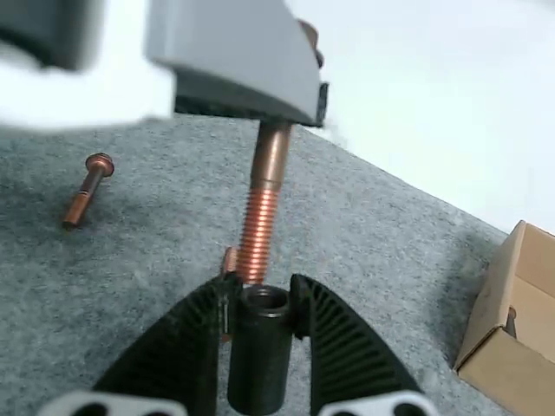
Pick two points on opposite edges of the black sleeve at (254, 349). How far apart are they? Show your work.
Physical size ~ 1.7 cm
Opposite edges: (230, 347), (289, 353)
Size in the image = sqrt((289 - 230)**2 + (353 - 347)**2) = 59 px
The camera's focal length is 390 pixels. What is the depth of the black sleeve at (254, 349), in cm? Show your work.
Distance from the camera = focal length * physical size / size in the image = 390 * 1.7 / 59 = 11.2 cm
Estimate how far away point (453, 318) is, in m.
0.290
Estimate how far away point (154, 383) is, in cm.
7.5
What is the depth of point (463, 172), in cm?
41.6
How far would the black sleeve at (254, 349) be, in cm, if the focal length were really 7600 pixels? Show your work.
Distance from the camera = focal length * physical size / size in the image = 7600 * 1.7 / 59 = 219.0 cm
